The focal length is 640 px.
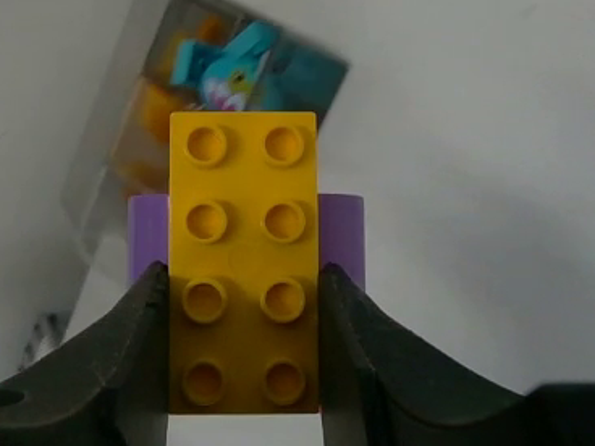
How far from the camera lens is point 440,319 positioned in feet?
1.092

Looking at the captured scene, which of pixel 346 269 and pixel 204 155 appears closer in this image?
pixel 204 155

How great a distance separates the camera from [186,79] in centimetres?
43.7

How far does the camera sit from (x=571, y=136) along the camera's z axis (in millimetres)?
295

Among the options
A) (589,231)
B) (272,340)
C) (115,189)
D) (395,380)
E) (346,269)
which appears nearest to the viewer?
(395,380)

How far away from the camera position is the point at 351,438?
96 millimetres

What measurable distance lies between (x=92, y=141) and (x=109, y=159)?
53 mm

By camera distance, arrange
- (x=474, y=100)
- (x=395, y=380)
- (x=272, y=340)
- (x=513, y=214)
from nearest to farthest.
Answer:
(x=395, y=380) < (x=272, y=340) < (x=513, y=214) < (x=474, y=100)

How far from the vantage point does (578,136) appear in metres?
0.292

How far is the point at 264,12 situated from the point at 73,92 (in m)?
0.273

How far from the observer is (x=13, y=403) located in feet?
0.230

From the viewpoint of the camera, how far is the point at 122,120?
54.8 cm

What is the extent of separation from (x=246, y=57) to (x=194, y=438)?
0.920ft

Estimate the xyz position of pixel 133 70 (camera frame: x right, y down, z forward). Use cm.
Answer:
(-14.4, -13.4, 54.2)

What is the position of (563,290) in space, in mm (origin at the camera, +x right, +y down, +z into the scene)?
(116, 29, 288)

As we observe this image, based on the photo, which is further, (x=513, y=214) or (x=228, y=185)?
(x=513, y=214)

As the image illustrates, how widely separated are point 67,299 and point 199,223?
69.9cm

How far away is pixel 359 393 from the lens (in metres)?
0.085

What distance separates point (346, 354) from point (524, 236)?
230 mm

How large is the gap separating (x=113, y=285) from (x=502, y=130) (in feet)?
1.352

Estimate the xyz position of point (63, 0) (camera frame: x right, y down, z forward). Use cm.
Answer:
(-23.5, -22.3, 61.0)

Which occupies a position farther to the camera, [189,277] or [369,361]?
[189,277]

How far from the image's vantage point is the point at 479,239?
322mm
